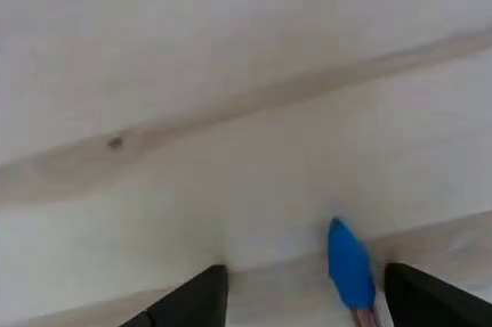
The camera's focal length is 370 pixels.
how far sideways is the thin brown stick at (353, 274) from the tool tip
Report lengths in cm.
1.3 cm to the right

